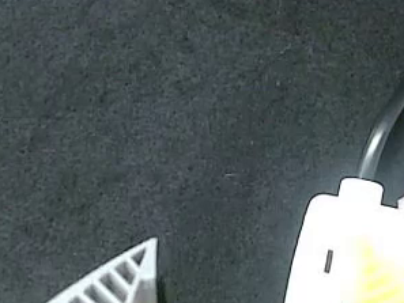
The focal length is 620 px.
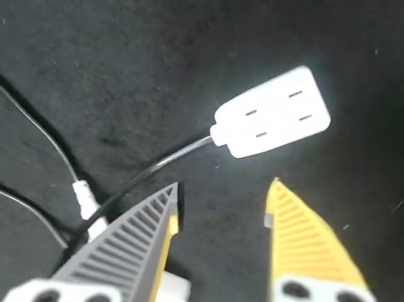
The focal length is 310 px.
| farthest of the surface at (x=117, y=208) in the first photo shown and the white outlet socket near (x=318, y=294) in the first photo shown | The surface at (x=117, y=208) in the first photo shown. |
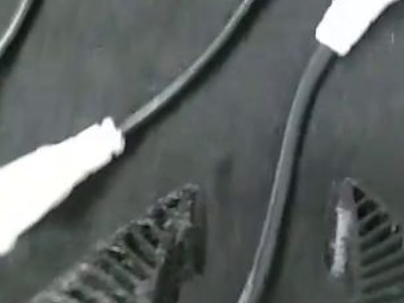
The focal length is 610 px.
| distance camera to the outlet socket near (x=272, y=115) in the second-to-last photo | 143 millimetres. |
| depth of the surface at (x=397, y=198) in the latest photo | 146 millimetres. |
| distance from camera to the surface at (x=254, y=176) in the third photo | 155 millimetres. |
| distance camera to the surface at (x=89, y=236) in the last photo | 166 millimetres. |
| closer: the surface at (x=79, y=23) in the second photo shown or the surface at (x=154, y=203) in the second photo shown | The surface at (x=154, y=203) in the second photo shown. |
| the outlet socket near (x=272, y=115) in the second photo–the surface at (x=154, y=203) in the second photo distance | 68 millimetres. |
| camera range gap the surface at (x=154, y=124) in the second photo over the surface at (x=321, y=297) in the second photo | 105 millimetres. |
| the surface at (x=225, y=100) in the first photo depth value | 195 millimetres. |
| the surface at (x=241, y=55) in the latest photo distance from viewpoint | 155 millimetres. |
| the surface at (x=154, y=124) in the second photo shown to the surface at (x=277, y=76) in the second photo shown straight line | 72 millimetres. |
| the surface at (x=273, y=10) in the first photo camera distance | 205 millimetres. |
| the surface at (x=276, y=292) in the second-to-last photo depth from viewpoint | 73 millimetres. |
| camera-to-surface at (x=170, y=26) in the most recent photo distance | 160 millimetres. |
